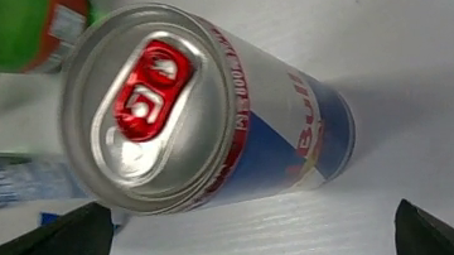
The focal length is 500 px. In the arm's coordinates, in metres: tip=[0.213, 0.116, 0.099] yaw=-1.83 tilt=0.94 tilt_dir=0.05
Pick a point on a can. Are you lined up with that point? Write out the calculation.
Can: at (196, 112)
Where the gripper would land, going straight down: (338, 194)
Offset right in the picture ≈ 0.001 m
Offset up in the picture ≈ 0.028 m
Picture right, in the arm's axes = (cos(yaw), sin(yaw)) = (cos(-1.83), sin(-1.83)) = (-0.256, -0.967)
Picture up, in the arm's axes = (-sin(yaw), cos(yaw)) = (0.967, -0.256)
Move = offset right · picture right + offset up · picture up = 0.001 · (-0.256, -0.967) + 0.028 · (0.967, -0.256) = (0.027, -0.008) m
Goal = tip + move = (0.213, 0.116) + (0.027, -0.008) = (0.240, 0.108) m
Distance to move = √(0.027² + (-0.008)²) = 0.028 m
Lined up (within 0.02 m)? 0.028 ≥ 0.02, so no
